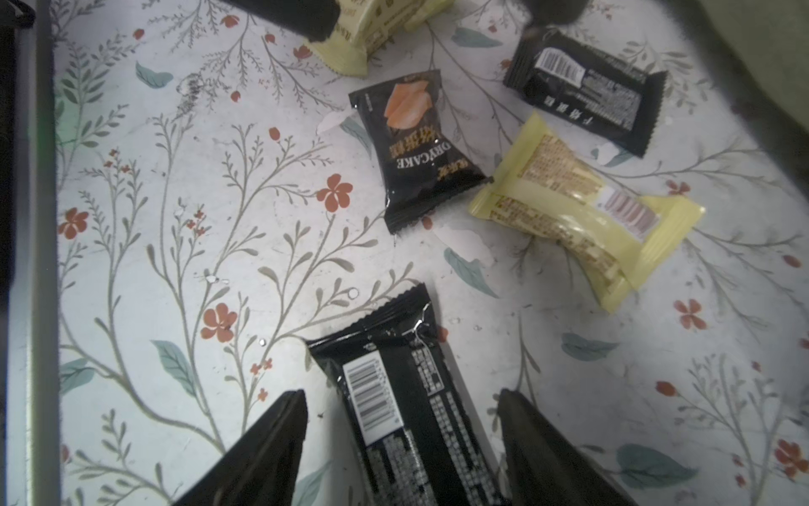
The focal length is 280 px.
- Gripper aimed at the black packet at x=428, y=171, within 0.041m?
- No
- State the lateral offset of the yellow crinkly packet at x=369, y=20 with respect to the gripper tips. No need to be exact.
- 0.02m left
- Homework: given the wrist camera view, must the robot's hand move up or down to point directly at the yellow crinkly packet at x=369, y=20?
- Up
